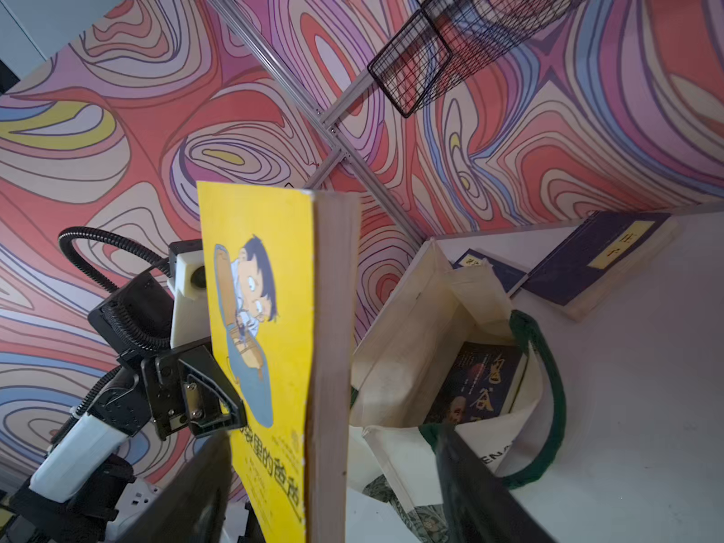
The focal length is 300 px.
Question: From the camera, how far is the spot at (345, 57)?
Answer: approximately 0.667 m

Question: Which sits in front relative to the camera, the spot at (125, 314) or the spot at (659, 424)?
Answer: the spot at (125, 314)

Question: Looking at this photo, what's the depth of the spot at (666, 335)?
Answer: approximately 0.428 m

